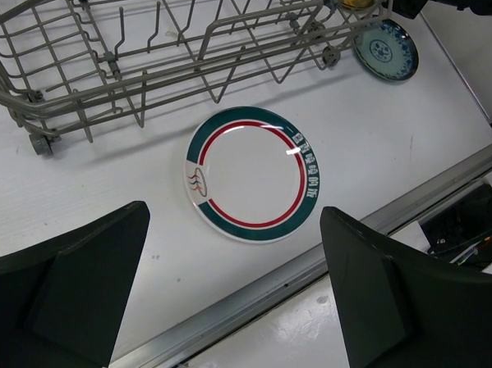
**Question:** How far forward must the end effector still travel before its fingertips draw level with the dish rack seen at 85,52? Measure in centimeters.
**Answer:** Close to 29.7 cm.

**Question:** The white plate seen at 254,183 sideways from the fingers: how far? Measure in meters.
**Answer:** Just about 0.017 m to the right.

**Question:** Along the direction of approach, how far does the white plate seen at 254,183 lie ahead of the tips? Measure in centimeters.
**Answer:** Around 20.0 cm forward.

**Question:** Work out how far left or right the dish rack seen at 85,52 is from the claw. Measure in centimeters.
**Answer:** 20.1 cm to the left to line up with the dish rack seen at 85,52.

